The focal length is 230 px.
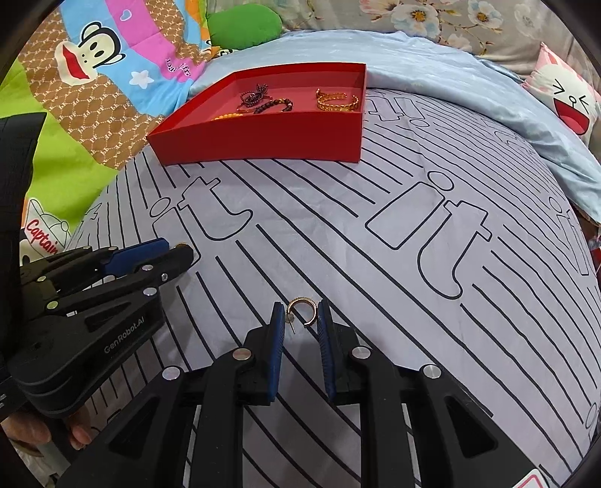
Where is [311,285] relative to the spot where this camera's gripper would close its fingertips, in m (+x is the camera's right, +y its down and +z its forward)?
(0.004, -0.017, 0.007)

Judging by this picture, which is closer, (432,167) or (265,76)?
(432,167)

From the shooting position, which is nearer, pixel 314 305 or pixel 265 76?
pixel 314 305

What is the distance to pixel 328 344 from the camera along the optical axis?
8.5cm

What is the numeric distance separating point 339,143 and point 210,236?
127mm

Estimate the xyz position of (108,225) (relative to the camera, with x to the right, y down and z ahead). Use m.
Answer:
(-0.223, -0.032, 0.199)

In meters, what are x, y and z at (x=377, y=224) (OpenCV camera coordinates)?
(0.052, -0.019, 0.153)

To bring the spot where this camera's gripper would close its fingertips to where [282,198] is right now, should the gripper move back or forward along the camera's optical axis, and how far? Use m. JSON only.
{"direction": "forward", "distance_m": 0.047}

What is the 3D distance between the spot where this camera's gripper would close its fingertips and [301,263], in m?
0.034

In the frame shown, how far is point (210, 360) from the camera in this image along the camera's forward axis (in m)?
0.118

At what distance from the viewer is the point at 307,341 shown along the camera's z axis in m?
0.119

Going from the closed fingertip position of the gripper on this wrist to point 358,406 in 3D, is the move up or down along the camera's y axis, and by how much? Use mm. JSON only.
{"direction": "down", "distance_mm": 41}

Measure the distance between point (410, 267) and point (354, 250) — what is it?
3.7cm

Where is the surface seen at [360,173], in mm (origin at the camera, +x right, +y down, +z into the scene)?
(49, -66, 182)

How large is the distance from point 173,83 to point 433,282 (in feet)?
1.987

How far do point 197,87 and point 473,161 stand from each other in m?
0.503

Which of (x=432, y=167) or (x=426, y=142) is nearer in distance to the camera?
(x=432, y=167)

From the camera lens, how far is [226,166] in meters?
0.214

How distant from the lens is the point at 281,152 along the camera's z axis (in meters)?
0.199

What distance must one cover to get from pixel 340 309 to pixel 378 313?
0.070ft

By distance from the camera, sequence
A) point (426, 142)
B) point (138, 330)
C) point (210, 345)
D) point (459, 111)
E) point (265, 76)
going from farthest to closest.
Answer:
1. point (265, 76)
2. point (459, 111)
3. point (426, 142)
4. point (210, 345)
5. point (138, 330)

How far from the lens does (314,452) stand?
0.278ft

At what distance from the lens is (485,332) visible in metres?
0.101

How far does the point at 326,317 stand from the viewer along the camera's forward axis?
102 millimetres

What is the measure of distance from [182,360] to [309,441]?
8.7 centimetres

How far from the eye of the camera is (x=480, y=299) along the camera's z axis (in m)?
0.113

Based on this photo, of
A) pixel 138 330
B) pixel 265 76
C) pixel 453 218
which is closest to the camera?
pixel 138 330
